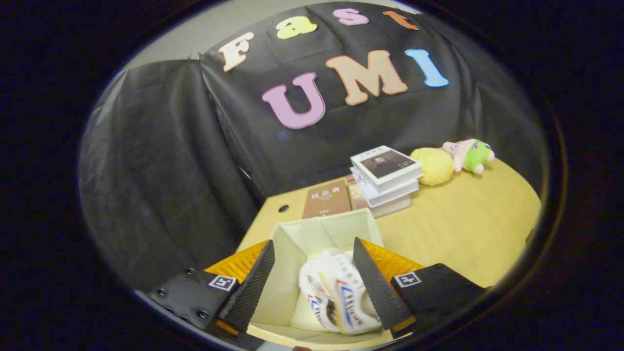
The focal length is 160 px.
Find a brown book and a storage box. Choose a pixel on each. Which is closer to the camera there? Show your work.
Brown book: pixel (328, 201), depth ~ 53.2 cm
Storage box: pixel (330, 228), depth ~ 30.3 cm
Depths: 30.3 < 53.2
Answer: storage box
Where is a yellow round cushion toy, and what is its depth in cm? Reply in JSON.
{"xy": [436, 160], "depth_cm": 40.1}
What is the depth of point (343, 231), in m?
0.30
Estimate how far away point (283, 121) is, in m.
0.79
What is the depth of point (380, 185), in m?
0.40
